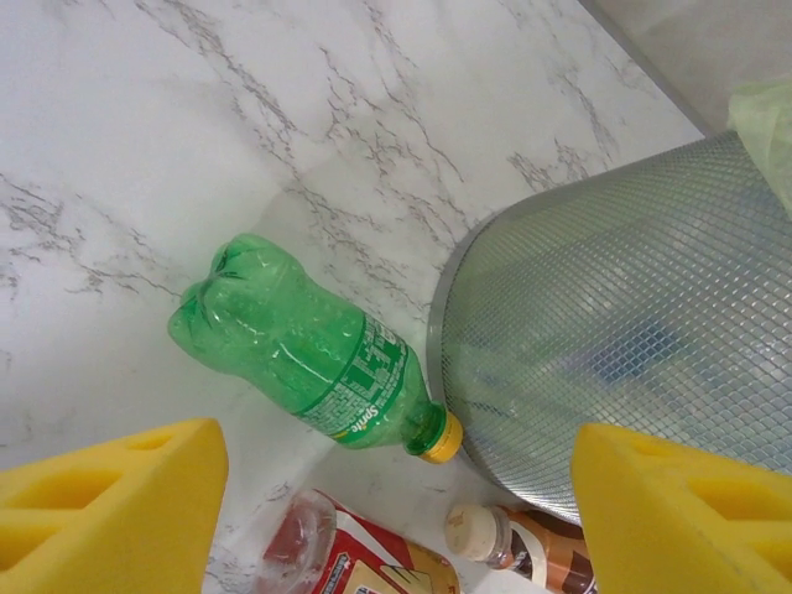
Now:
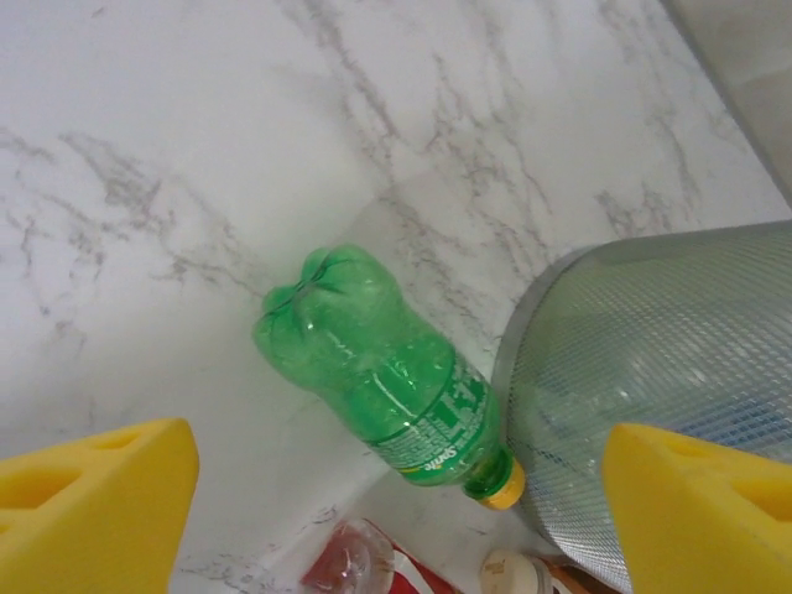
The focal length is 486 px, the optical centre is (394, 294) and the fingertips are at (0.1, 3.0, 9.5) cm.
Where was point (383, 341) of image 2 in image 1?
[287, 317]
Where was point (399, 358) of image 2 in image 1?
[305, 330]
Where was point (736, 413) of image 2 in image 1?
[638, 334]
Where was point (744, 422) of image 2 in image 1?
[645, 340]
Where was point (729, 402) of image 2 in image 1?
[631, 324]
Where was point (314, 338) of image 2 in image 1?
[222, 323]
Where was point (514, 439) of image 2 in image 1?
[451, 397]
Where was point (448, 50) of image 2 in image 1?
[333, 40]
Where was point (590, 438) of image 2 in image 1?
[510, 382]
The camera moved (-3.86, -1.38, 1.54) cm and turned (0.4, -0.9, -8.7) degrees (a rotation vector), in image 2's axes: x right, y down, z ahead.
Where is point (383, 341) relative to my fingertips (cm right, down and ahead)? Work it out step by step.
Same point in image 1: (287, 317)
Lens distortion: small
Corrected for the turn = (287, 317) rotated by (-0.4, 0.9, 8.7) degrees = (292, 304)
Disparity in x = 292 - 383 = -91 px
Pixels from centre = 292 - 394 = -102 px
Depth = (focal length · move right - pixels from centre · move ahead) / disparity = (486 · (-3.86) - (-102) · 1.54) / (-91) = (-1875.96 - (-157.08)) / (-91) = -1718.88 / (-91) = 18.9 cm
Right of the camera = (x - centre x) · depth / focal length = (383 - 394) · 18.9 / 486 = -0.4 cm
Down from the camera = (y - centre y) · depth / focal length = (341 - 294) · 18.9 / 486 = 1.8 cm
Offset = (right, down, depth) - fingertips = (-0.4, 1.8, 18.9) - (0.1, 3.0, 9.5) = (-0.5, -1.2, 9.4) cm
Between the fingers? no
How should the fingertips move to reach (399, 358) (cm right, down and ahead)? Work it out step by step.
Same point in image 1: (305, 330)
Lens distortion: small
Corrected for the turn = (305, 330) rotated by (-0.4, 0.9, 8.7) degrees = (308, 320)
Disparity in x = 308 - 399 = -91 px
Pixels from centre = 308 - 394 = -86 px
Depth = (focal length · move right - pixels from centre · move ahead) / disparity = (486 · (-3.86) - (-86) · 1.54) / (-91) = (-1875.96 - (-132.44)) / (-91) = -1743.52 / (-91) = 19.2 cm
Right of the camera = (x - centre x) · depth / focal length = (399 - 394) · 19.2 / 486 = 0.2 cm
Down from the camera = (y - centre y) · depth / focal length = (358 - 294) · 19.2 / 486 = 2.5 cm
Offset = (right, down, depth) - fingertips = (0.2, 2.5, 19.2) - (0.1, 3.0, 9.5) = (0.1, -0.5, 9.7) cm
Between the fingers? no
